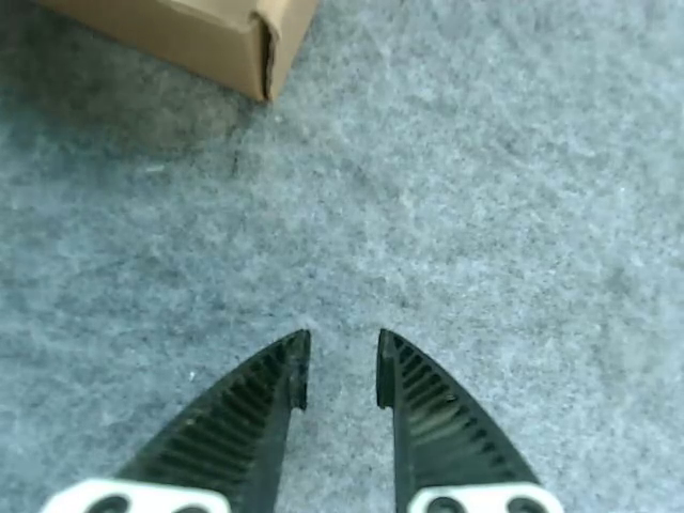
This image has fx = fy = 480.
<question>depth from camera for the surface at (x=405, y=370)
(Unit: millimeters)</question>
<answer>about 111 millimeters</answer>
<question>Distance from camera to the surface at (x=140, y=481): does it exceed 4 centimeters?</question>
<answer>yes</answer>
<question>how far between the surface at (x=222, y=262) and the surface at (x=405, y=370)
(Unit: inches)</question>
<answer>about 2.3 inches</answer>
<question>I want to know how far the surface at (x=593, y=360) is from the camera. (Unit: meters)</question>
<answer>about 0.144 meters</answer>
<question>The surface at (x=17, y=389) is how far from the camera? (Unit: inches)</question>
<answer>about 4.8 inches</answer>
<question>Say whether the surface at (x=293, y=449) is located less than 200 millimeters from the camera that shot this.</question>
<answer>yes</answer>
